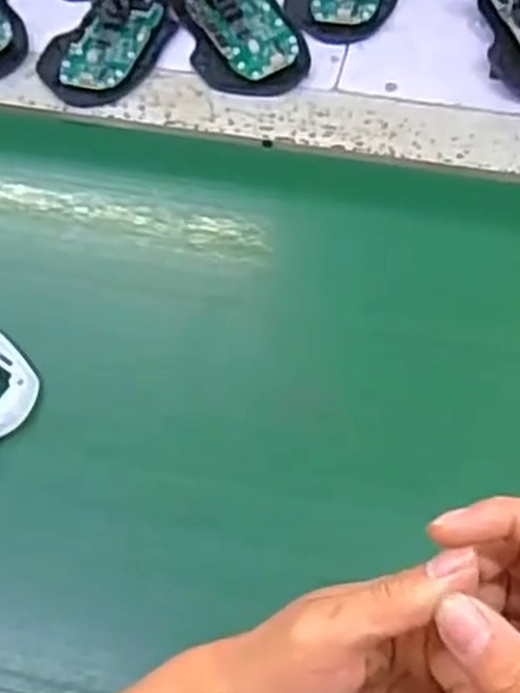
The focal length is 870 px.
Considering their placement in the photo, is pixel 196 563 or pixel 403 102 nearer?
pixel 196 563

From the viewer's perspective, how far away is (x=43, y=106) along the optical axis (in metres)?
0.568

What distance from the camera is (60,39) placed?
0.597 metres

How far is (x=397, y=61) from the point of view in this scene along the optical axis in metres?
0.573

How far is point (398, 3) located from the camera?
0.605 metres

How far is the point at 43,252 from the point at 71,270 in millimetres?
22

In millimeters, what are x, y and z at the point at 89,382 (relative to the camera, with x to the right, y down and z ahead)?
(-88, 20, 453)

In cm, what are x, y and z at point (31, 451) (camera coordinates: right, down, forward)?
(-11.4, 5.3, 43.3)

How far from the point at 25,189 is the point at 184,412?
182mm

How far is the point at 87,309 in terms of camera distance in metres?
0.470

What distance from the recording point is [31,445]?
0.434 meters

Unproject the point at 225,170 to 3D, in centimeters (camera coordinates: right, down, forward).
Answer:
(-2.0, -10.5, 53.4)

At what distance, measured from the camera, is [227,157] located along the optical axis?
53.9 centimetres

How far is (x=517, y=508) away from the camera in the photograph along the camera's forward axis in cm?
26.9

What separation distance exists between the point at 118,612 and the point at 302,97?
33.6 cm

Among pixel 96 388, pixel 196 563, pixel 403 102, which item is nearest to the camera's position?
pixel 196 563

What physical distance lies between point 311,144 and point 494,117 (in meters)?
0.115

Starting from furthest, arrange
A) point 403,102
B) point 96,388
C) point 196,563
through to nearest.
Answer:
point 403,102 → point 96,388 → point 196,563

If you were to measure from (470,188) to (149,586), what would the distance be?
0.289 m

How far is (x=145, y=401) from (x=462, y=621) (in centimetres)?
23.5

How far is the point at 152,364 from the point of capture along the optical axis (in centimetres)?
46.0

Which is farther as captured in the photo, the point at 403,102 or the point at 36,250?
the point at 403,102

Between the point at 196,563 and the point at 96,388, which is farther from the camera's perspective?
the point at 96,388
